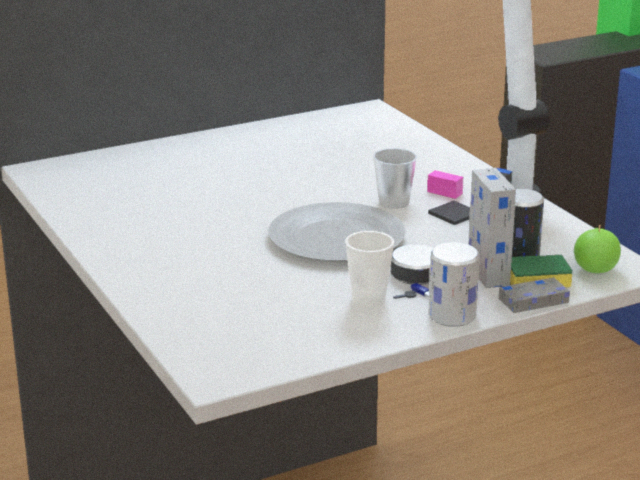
Quick one: depth of the cup at (394, 176)? Report lengths in feet.
7.9 ft

How far does the camera sit from the box at (445, 184)? Report lengths in feet.
8.2 ft

How far is the tile at (451, 212) from where the picture was taken? Report lengths in feet.
8.0 ft

Pixel (503, 200) — depth? Report lengths in feet.
6.9 ft

Quick one: depth of pixel (298, 220)? Report lengths in feet.
7.8 ft

Has the sponge at (540, 269) got more than 4.7 ft of space between it and the camera? True or false?
True

farther from camera: pixel (526, 278) or pixel (249, 81)?
Pixel (249, 81)

Is pixel (378, 236) less than 10 ft out from the lens? True or false?
True

